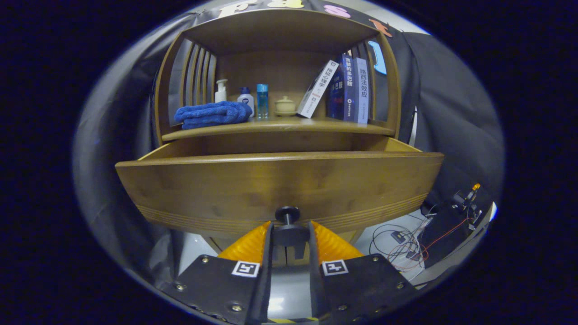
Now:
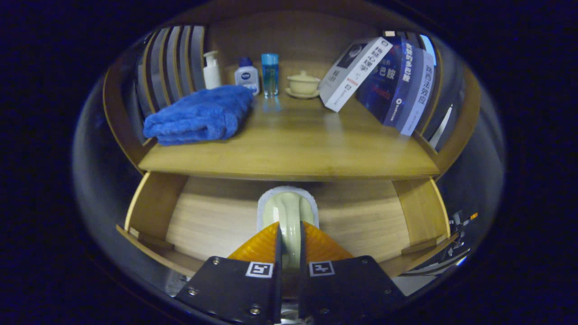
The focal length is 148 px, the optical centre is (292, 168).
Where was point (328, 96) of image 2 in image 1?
[302, 108]
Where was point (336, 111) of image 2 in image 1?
[308, 117]
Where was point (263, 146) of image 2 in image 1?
[261, 123]
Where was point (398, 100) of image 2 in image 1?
[348, 100]
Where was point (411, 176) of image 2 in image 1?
[366, 130]
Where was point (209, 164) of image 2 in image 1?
[227, 127]
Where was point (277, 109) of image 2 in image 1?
[268, 118]
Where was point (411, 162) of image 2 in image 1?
[365, 126]
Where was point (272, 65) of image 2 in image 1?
[264, 92]
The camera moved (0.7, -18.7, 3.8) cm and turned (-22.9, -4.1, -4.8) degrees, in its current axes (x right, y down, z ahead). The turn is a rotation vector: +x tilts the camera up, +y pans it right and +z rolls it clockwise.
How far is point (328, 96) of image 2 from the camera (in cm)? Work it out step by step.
Same point in image 1: (302, 108)
Lens distortion: too large to triangulate
Depth ~ 26.9 cm
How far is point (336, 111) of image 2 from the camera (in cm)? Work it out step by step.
Same point in image 1: (308, 117)
Lens distortion: too large to triangulate
Depth ~ 27.8 cm
